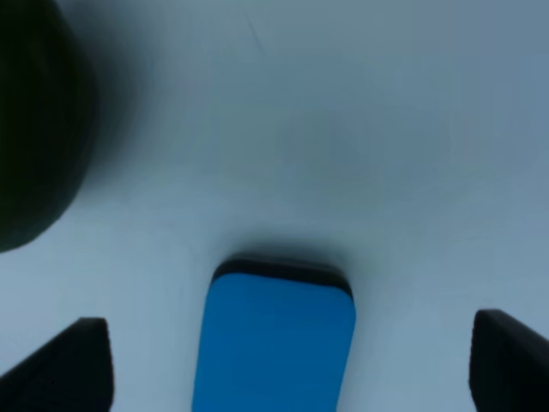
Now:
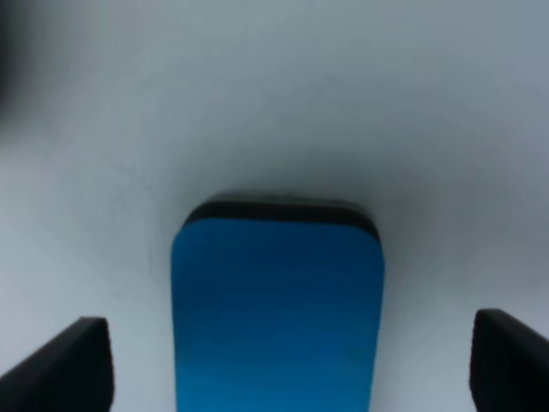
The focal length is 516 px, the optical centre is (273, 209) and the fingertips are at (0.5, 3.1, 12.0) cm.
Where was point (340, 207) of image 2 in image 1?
[327, 271]
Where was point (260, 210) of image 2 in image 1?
[270, 269]
